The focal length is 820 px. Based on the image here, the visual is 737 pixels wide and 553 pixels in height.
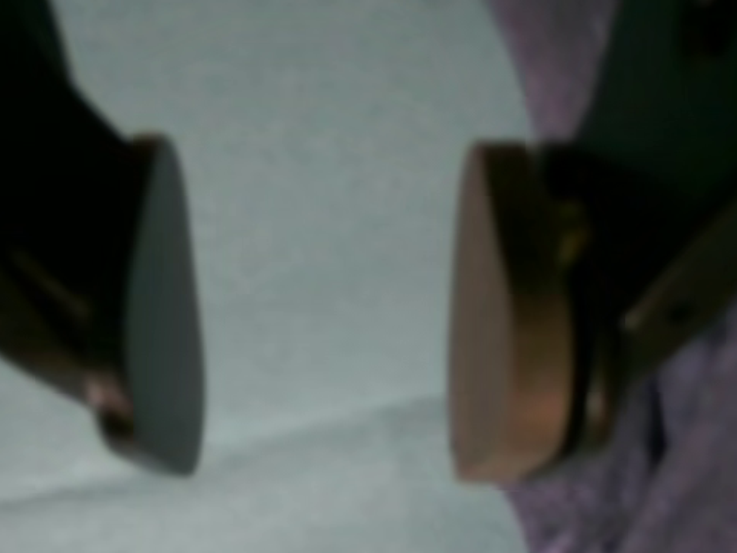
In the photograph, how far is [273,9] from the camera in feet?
0.74

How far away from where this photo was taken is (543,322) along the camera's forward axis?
7.7 centimetres

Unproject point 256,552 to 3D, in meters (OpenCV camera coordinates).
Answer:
(-0.033, 0.082, 0.237)

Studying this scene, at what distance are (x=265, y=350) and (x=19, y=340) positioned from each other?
0.511 ft

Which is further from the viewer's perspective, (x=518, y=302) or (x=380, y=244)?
(x=380, y=244)

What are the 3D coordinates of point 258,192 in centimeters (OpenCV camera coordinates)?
(-3.1, -2.3, 23.0)

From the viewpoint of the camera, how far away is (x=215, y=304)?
23.3 cm

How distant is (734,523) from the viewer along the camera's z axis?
19.5 cm

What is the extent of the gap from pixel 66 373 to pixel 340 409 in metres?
0.15

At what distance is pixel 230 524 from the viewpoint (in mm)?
237

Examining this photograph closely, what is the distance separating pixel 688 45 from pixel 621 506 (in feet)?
0.54

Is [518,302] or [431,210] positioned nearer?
[518,302]

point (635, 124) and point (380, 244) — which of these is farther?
point (380, 244)

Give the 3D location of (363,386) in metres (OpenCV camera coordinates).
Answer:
(-0.001, 0.031, 0.229)

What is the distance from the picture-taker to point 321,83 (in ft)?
0.74

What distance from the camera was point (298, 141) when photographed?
8.96 inches

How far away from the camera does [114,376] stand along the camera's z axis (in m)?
0.08

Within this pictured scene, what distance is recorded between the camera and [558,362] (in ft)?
0.25

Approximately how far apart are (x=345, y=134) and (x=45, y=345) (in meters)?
0.16

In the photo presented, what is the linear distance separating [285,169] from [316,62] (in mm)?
29
